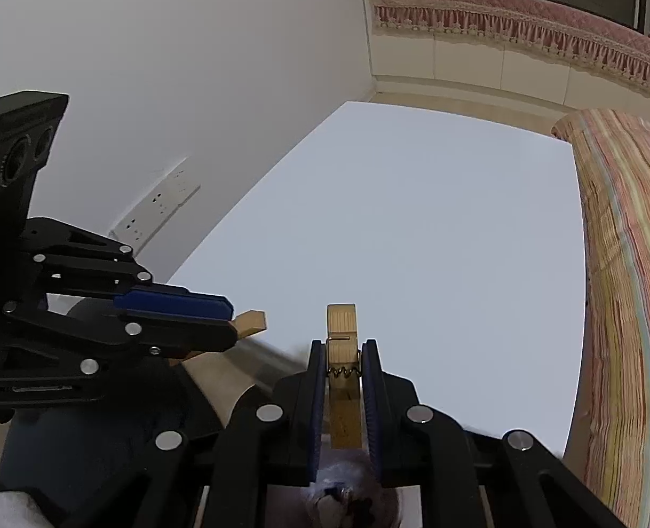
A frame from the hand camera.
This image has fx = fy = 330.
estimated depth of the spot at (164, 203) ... 666 mm
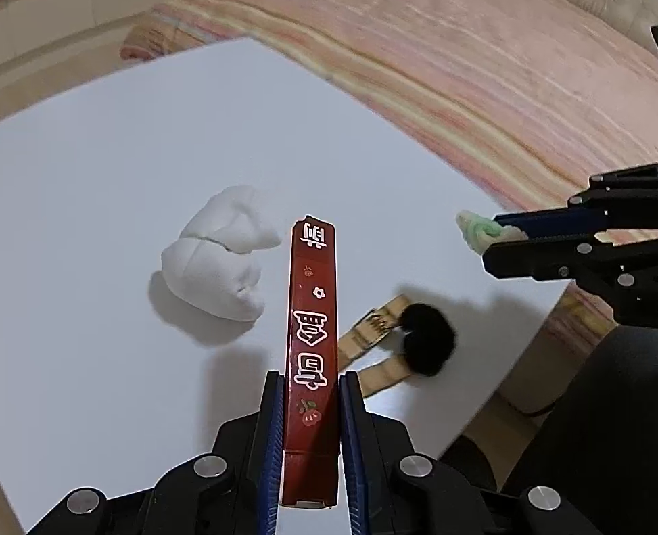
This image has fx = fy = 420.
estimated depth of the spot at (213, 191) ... 243 mm
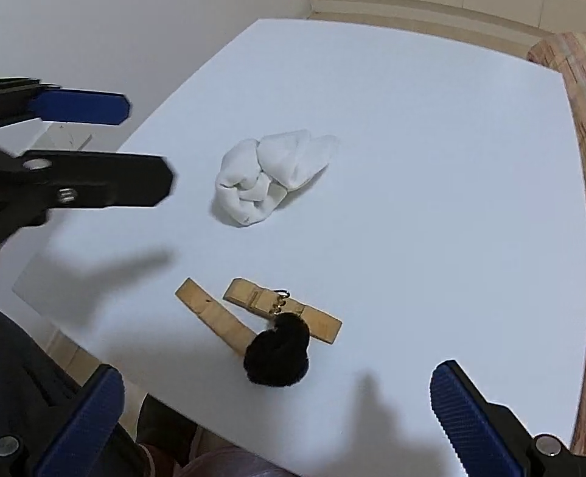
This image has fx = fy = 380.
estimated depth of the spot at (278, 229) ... 208 mm
